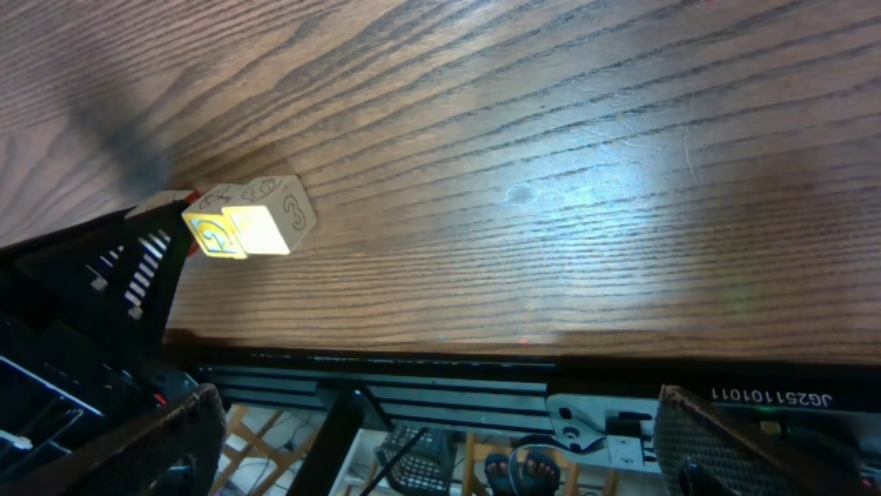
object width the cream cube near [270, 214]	40 mm
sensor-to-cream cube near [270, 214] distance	214 mm
